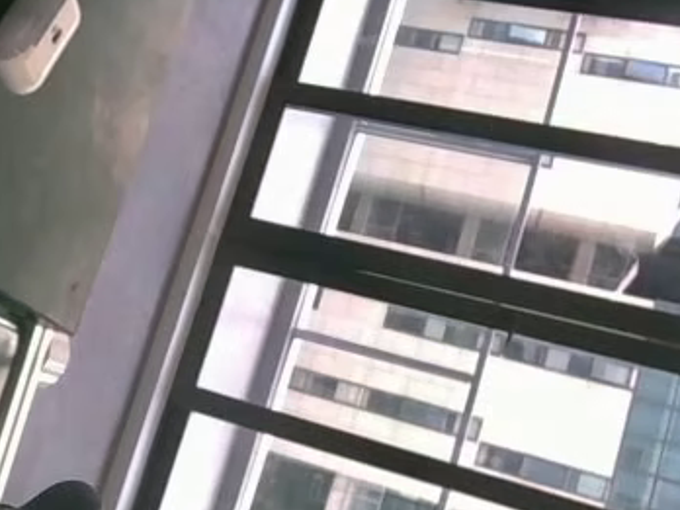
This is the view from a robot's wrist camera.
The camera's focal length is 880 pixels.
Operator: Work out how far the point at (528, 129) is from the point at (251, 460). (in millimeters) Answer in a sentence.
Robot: The 3D distance between the point at (528, 129) and the point at (251, 460) comes to 1280 mm.
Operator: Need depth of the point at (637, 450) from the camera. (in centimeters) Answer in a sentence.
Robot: The camera sees the point at (637, 450) at a depth of 248.8 cm.
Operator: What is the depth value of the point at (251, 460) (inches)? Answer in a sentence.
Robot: The z-distance from the camera to the point at (251, 460) is 103.3 in.
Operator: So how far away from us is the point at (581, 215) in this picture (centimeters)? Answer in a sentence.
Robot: The point at (581, 215) has a depth from the camera of 266.3 cm.
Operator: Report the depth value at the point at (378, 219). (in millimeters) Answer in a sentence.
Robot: In camera coordinates, the point at (378, 219) has a depth of 2736 mm.
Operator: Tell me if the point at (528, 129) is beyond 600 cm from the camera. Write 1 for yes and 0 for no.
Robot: 0
